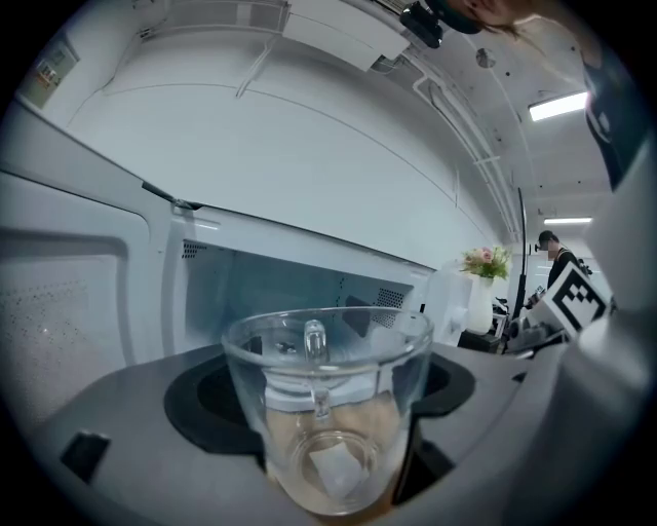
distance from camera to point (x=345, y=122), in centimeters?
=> 104.4 centimeters
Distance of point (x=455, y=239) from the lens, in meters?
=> 1.691 meters
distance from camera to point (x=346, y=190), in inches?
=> 41.7 inches
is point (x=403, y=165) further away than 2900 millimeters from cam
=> No
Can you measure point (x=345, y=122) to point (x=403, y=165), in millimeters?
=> 700 millimeters
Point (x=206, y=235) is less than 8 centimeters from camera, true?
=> No
